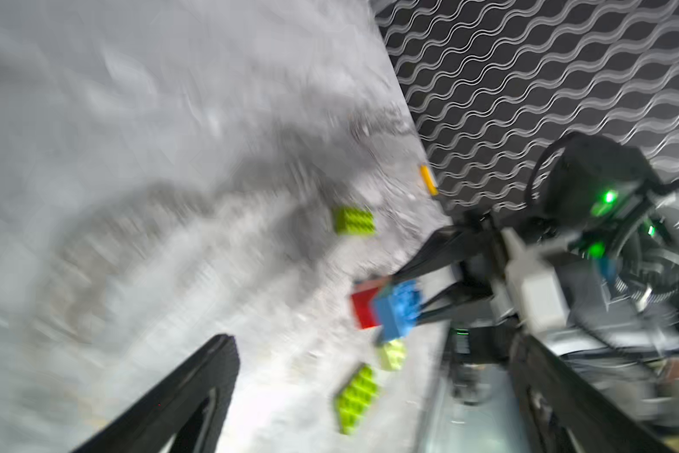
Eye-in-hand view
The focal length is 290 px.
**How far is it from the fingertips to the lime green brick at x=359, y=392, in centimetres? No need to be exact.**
27 centimetres.

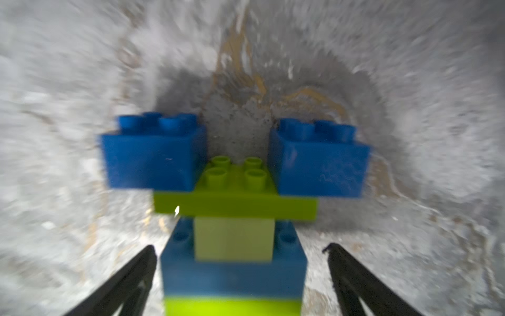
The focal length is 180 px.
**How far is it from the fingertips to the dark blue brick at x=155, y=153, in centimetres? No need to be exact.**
7 centimetres.

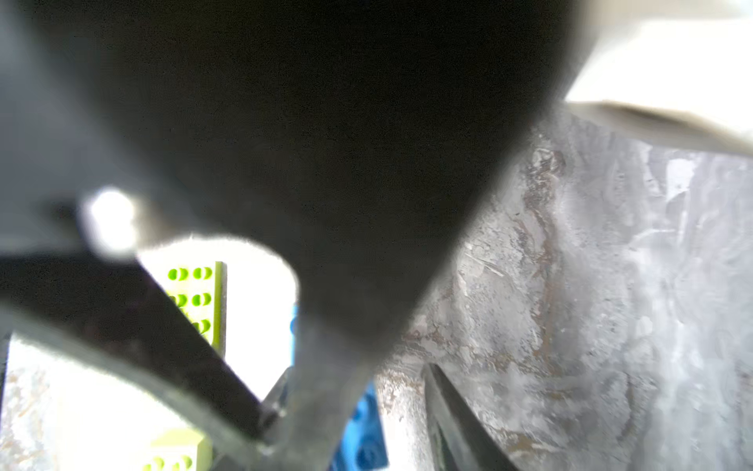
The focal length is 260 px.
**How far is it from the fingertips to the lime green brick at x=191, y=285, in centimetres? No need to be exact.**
14 centimetres.

